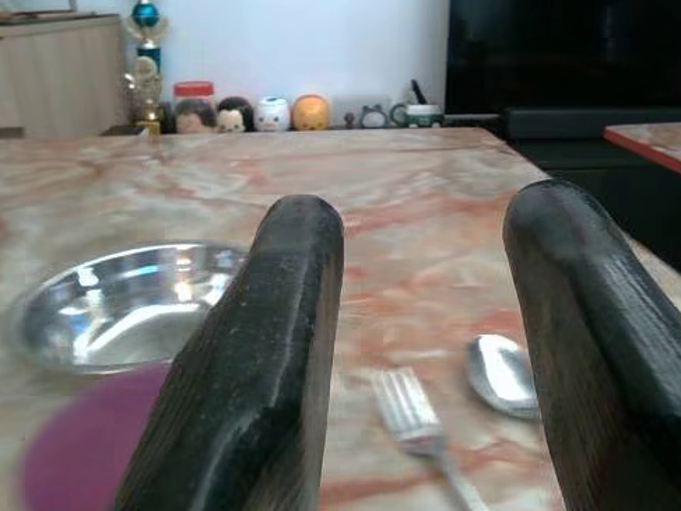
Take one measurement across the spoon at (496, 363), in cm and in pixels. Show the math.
True size ≈ 4.8 cm
Edges: (490, 334), (509, 415)
Size in the image = sqrt((509 - 490)^2 + (415 - 334)^2) = 83 px
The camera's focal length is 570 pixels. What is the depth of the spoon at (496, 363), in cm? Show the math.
Depth = focal length * true size / size in the image = 570 * 4.8 / 83 = 33.0 cm
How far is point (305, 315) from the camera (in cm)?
6.6
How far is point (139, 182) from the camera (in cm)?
69.5
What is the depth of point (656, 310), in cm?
6.6
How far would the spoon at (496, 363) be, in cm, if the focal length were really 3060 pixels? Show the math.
Depth = focal length * true size / size in the image = 3060 * 4.8 / 83 = 177.0 cm
